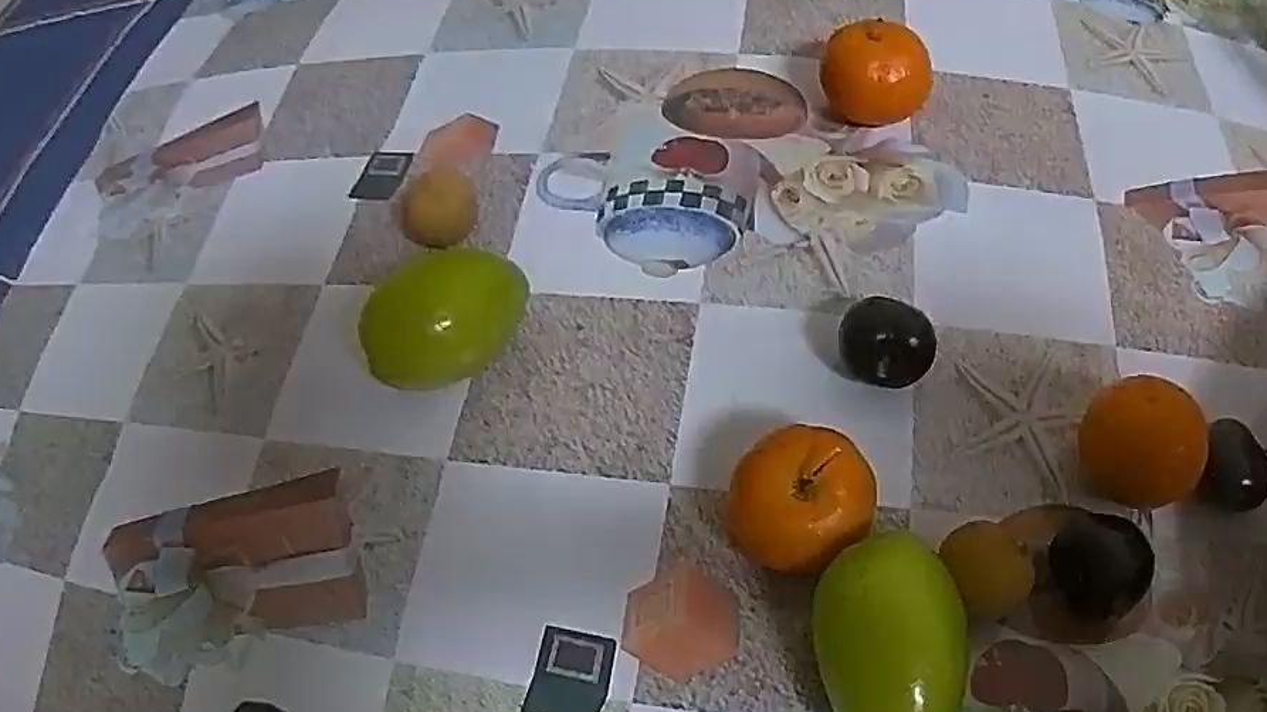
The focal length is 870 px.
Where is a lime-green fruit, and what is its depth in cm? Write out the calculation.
Pixel: (444, 312)
Edges: (360, 335), (526, 298)
Apparent size = √((526 − 360)² + (335 − 298)²) = 170 px
Real size ≈ 5.1 cm
Depth = focal length × real size ÷ apparent size = 870 × 5.1 ÷ 170 = 26.1 cm
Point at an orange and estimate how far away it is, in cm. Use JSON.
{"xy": [870, 63], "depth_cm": 27.0}
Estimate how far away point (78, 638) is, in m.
0.240
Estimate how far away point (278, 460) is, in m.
0.260
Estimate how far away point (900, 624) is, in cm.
18.5
